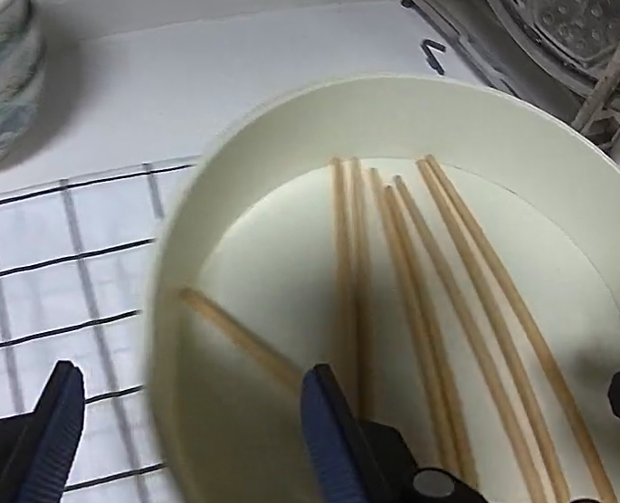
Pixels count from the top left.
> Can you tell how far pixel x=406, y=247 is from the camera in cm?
about 29.3 centimetres
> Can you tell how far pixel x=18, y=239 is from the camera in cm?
about 26.5 centimetres
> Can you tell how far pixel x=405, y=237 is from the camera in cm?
about 29.6 centimetres
